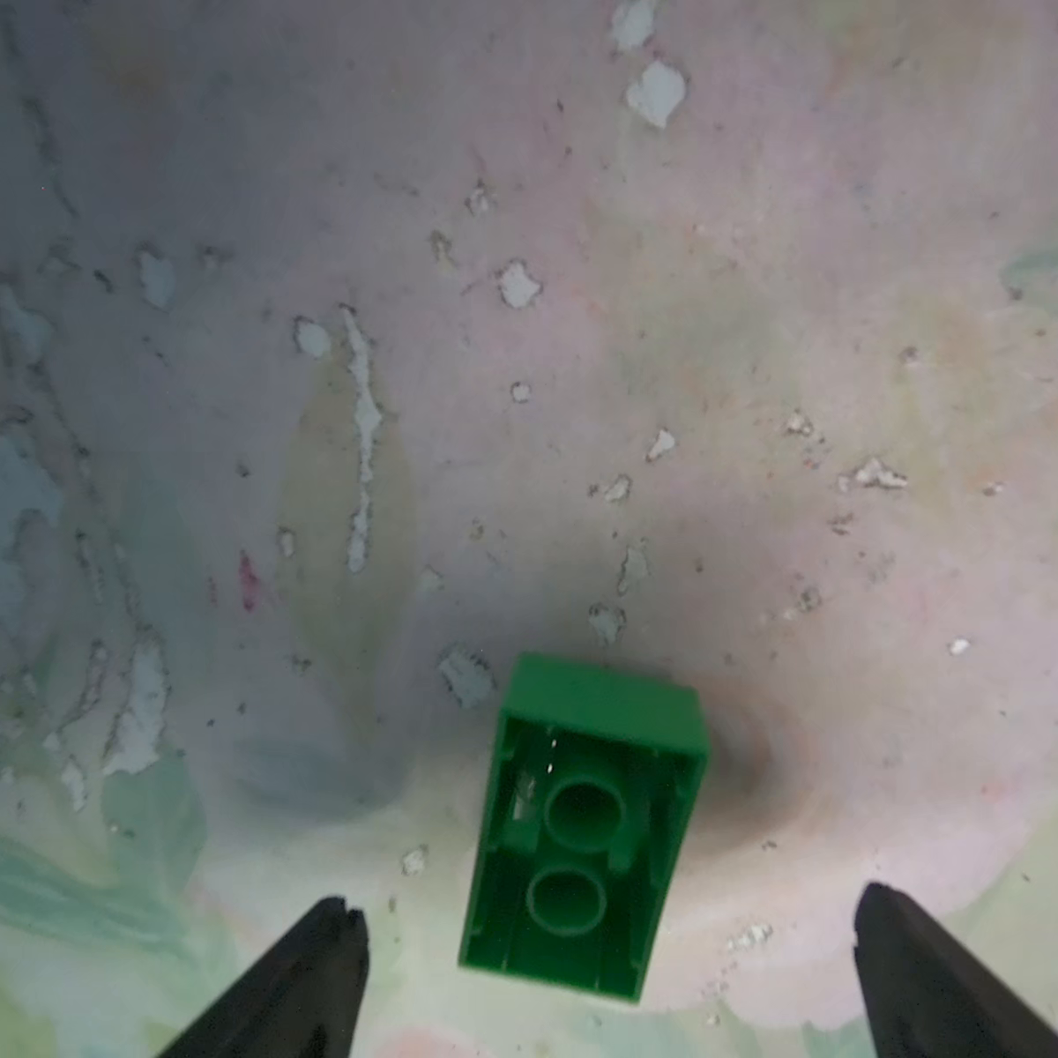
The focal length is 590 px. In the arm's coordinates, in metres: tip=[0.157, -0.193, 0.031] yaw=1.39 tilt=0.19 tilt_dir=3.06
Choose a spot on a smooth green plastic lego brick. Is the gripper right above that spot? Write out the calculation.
Smooth green plastic lego brick: pixel (601, 751)
Where the gripper would land: (609, 890)
Error right in the picture ~ -0.001 m
Error up in the picture ~ 0.022 m
Picture right, in the arm's axes = (cos(yaw), sin(yaw)) = (cos(1.39), sin(1.39)) = (0.180, 0.984)
Picture up, in the arm's axes = (-sin(yaw), cos(yaw)) = (-0.984, 0.180)
Move = error right * picture right + error up * picture up = -0.001 * (0.180, 0.984) + 0.022 * (-0.984, 0.180) = (-0.022, 0.003) m
Goal = tip + move = (0.157, -0.193) + (-0.022, 0.003) = (0.135, -0.190) m
Length of the move = sqrt((-0.022)**2 + 0.003**2) = 0.022 m
Lined up (within 0.02 m)? 0.022 >= 0.02, so no
